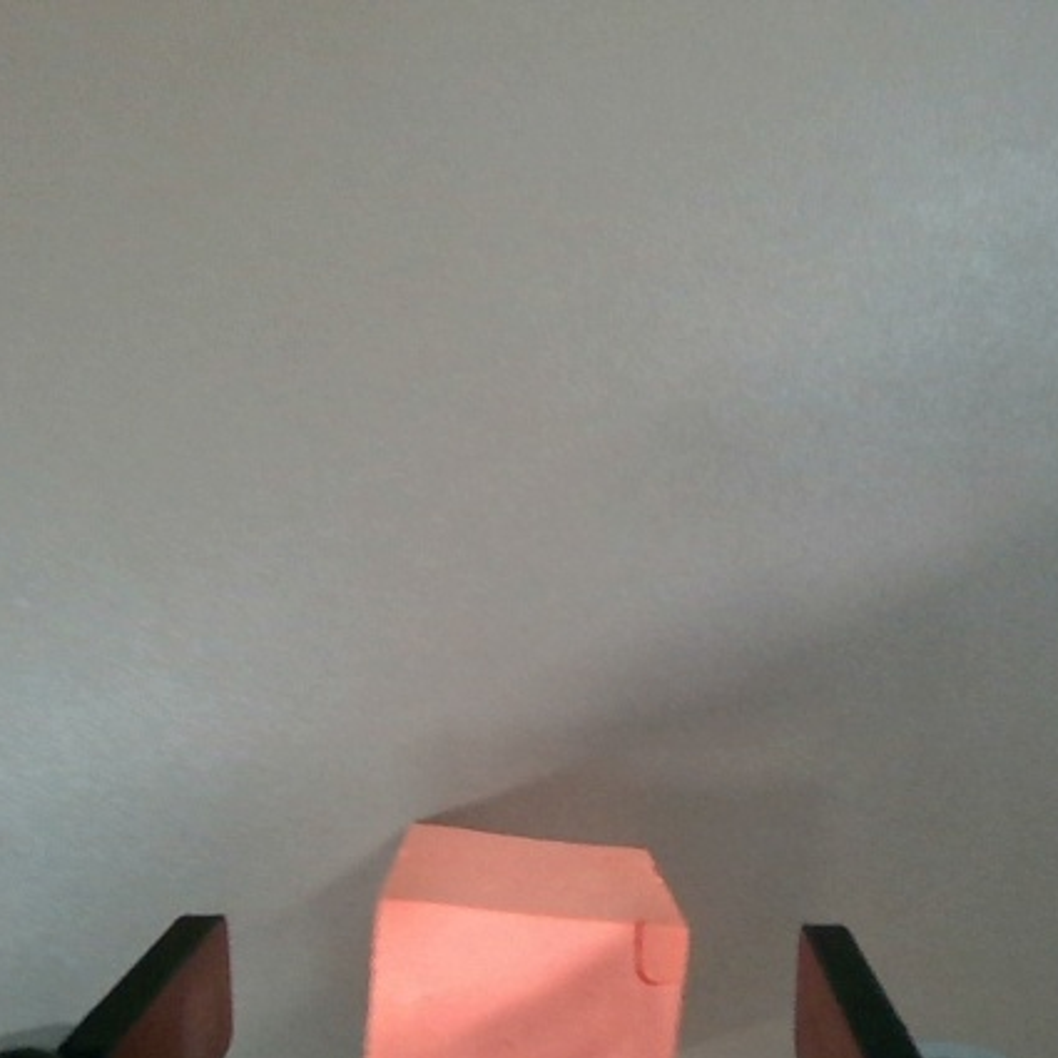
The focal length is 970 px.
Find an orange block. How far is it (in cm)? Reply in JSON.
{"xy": [526, 1001], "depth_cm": 19.0}
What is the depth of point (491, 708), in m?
0.247
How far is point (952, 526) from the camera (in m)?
0.251
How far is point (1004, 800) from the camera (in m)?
0.253
